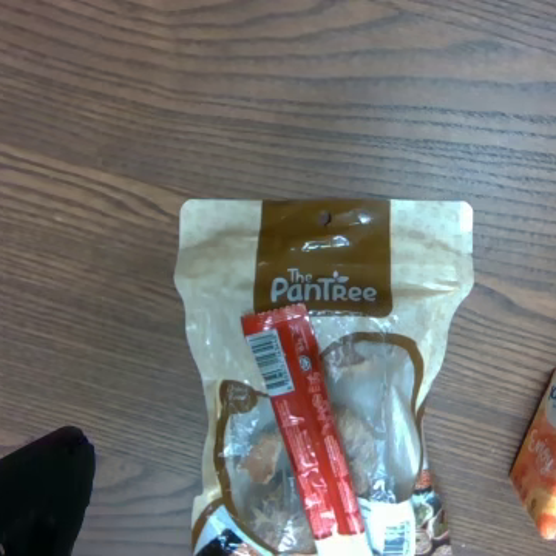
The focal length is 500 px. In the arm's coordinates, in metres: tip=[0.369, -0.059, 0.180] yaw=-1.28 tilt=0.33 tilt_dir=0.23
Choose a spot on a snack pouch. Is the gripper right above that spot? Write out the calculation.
Snack pouch: at (368, 260)
Spot straight below the gripper: (342, 304)
Offset right in the image ≈ 0.014 m
Offset up in the image ≈ 0.021 m
Image right, in the arm's axes = (cos(yaw), sin(yaw)) = (cos(-1.28), sin(-1.28)) = (0.287, -0.958)
Image up, in the arm's axes = (-sin(yaw), cos(yaw)) = (0.958, 0.287)
Move = offset right * image right + offset up * image up = 0.014 * (0.287, -0.958) + 0.021 * (0.958, 0.287) = (0.024, -0.007) m
New position = tip + move = (0.369, -0.059) + (0.024, -0.007) = (0.393, -0.066) m
Length of the move = sqrt(0.024^2 + (-0.007)^2) = 0.025 m
Lined up (within 0.02 m)? 0.025 >= 0.02, so no
